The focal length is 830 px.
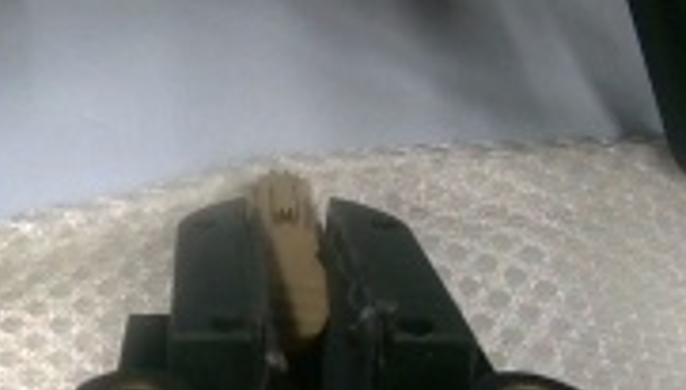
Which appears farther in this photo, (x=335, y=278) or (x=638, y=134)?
(x=638, y=134)

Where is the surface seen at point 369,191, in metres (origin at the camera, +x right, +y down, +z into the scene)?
(0.003, 0.000, 0.109)

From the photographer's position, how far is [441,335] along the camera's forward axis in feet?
0.239

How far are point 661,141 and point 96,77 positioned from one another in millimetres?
87

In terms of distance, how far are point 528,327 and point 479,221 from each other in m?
0.018

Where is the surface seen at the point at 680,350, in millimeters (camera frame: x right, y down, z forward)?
(45, 21, 120)

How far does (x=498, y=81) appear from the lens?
141 millimetres

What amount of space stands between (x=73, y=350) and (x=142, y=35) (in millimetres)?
61

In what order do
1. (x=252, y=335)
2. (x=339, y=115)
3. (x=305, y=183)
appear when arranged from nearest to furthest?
(x=252, y=335), (x=305, y=183), (x=339, y=115)

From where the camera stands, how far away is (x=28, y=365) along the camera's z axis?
0.093 m

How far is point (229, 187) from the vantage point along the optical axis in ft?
0.351

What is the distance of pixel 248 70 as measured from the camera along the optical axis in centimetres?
13.5

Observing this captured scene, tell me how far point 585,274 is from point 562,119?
29 mm

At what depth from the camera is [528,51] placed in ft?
0.474

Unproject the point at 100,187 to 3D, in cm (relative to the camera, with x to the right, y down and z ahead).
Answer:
(-3.7, -0.1, 12.1)

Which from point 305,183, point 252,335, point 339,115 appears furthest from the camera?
point 339,115

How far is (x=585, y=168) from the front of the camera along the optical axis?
128mm

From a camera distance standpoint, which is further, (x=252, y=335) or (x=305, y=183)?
(x=305, y=183)

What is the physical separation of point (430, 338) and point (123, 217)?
0.043 meters

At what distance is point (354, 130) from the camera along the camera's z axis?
0.435ft

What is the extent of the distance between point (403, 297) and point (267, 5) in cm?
7.8

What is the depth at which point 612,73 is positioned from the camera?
0.145m
